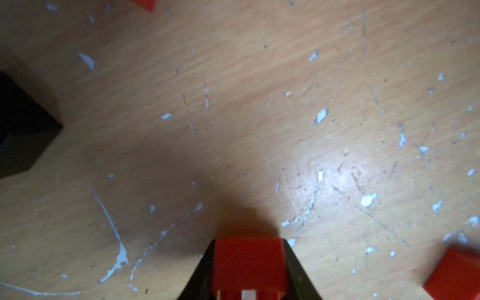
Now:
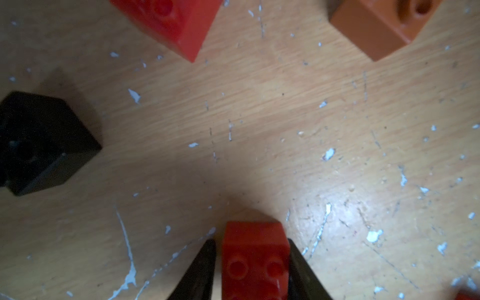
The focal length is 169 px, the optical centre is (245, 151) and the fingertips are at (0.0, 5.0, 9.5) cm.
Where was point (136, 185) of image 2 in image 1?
[110, 166]
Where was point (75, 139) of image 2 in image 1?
[22, 119]
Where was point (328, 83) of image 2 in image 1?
[320, 28]
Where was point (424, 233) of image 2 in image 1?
[420, 193]
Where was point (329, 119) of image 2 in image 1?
[321, 74]
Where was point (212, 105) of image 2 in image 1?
[182, 67]
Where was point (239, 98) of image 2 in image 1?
[214, 55]
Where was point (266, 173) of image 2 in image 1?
[251, 142]
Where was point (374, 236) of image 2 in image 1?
[369, 200]
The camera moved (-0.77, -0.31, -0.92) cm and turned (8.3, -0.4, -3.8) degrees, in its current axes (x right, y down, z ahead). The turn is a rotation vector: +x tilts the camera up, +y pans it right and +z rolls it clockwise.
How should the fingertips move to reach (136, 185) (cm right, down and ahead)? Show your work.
Match in image 1: (110, 166)
Lens distortion: small
Without the rotation = (110, 166) rotated by (-8.3, 0.4, 3.8) degrees = (108, 182)
Disparity in x = 108 - 136 = -28 px
Pixels from centre = 108 - 245 = -137 px
Depth = (focal length * move right - pixels from centre * move ahead) / disparity = (169 * (-0.77) - (-137) * (-0.92)) / (-28) = (-130.13 - 126.04) / (-28) = -256.17 / (-28) = 9.1 cm
Right of the camera = (x - centre x) * depth / focal length = (136 - 245) * 9.1 / 169 = -5.9 cm
Down from the camera = (y - centre y) * depth / focal length = (185 - 151) * 9.1 / 169 = 1.8 cm
From the fingertips = (right, down, depth) - fingertips = (-5.9, 1.8, 9.1) - (0.0, 5.0, 9.5) = (-5.9, -3.2, -0.4) cm
If I closed now, would that point be between the fingertips? no
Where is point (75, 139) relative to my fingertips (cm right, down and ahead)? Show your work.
Match in image 1: (22, 119)
Lens distortion: small
Without the rotation = (22, 119) rotated by (-8.3, 0.4, 3.8) degrees = (32, 130)
Disparity in x = 32 - 75 = -43 px
Pixels from centre = 32 - 245 = -213 px
Depth = (focal length * move right - pixels from centre * move ahead) / disparity = (169 * (-0.77) - (-213) * (-0.92)) / (-43) = (-130.13 - 195.96) / (-43) = -326.09 / (-43) = 7.6 cm
Right of the camera = (x - centre x) * depth / focal length = (75 - 245) * 7.6 / 169 = -7.6 cm
Down from the camera = (y - centre y) * depth / focal length = (139 - 151) * 7.6 / 169 = -0.5 cm
From the fingertips = (right, down, depth) - fingertips = (-7.6, -0.5, 7.6) - (0.0, 5.0, 9.5) = (-7.6, -5.5, -1.9) cm
If I closed now, would that point be between the fingertips? no
